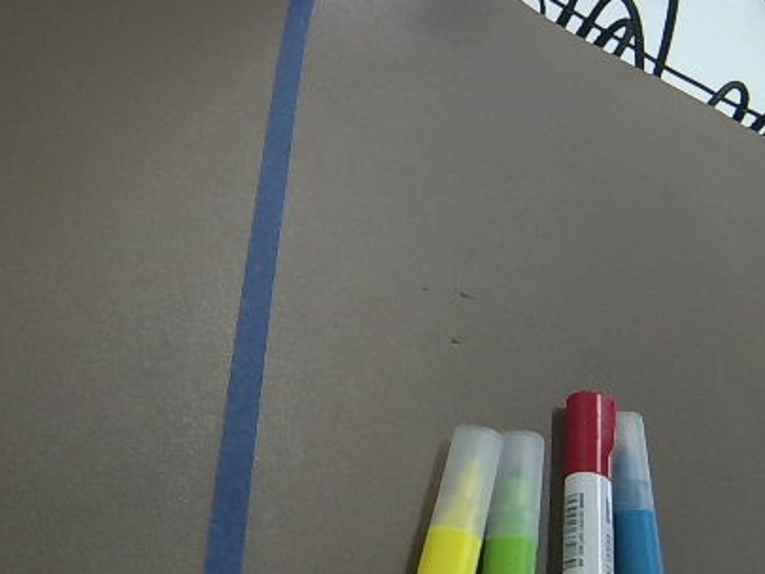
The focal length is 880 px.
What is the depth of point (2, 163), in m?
0.251
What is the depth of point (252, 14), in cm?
34.4
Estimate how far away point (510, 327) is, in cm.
32.1
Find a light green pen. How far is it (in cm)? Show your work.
Position in the image: (512, 535)
Edge pixels: (485, 541), (536, 545)
Size in the image = sqrt((536 - 485)**2 + (545 - 541)**2) = 51 px
Real size ~ 1.6 cm
Depth = focal length * real size / size in the image = 880 * 1.6 / 51 = 27.6 cm
